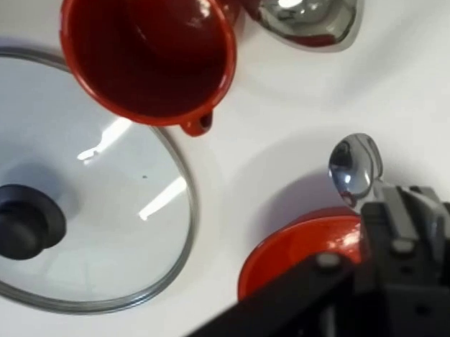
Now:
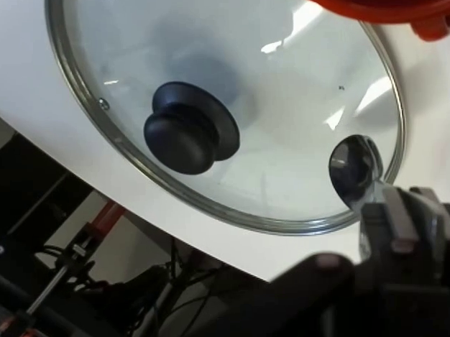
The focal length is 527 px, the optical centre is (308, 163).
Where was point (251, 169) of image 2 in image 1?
[75, 258]
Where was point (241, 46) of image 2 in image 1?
[62, 155]
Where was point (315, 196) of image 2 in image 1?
[133, 272]
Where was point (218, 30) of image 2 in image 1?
[42, 144]
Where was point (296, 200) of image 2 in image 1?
[117, 278]
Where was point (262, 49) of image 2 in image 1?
[78, 157]
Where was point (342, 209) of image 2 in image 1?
[156, 279]
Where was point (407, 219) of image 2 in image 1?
on the gripper
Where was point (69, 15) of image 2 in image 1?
out of view
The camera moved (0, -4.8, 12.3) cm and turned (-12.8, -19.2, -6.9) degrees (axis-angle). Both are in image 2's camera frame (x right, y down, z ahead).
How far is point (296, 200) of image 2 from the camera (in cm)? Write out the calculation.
Match in image 1: (117, 278)
Lens distortion: small
Corrected for the turn = (117, 278) rotated by (12.8, 19.2, 6.9) degrees = (299, 143)
Disparity in y = 143 - 200 = -57 px
Pixels from centre = 143 - 163 = -20 px
Depth = (focal length × move down - pixels from centre × move ahead) / disparity = (527 × (-4.8) - (-20) × 12.3) / (-57) = (-2529.6 - (-246)) / (-57) = -2283.6 / (-57) = 40.1 cm
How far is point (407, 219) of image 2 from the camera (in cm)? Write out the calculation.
Match in image 1: it moves with the camera, so can't triangulate
Depth ≈ 14.7 cm
